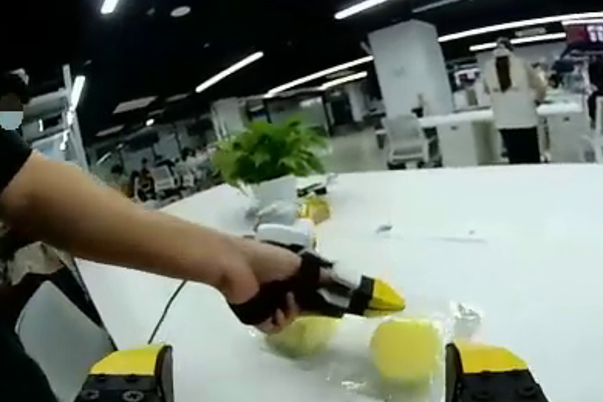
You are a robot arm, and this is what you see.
distance camera to the rounded yellow silicone block at column 405, row 345 (cm): 30.9
the green plant breadth (cm): 17.4
the green plant span (cm): 36.0
sensor-to-green plant distance (cm): 98.0
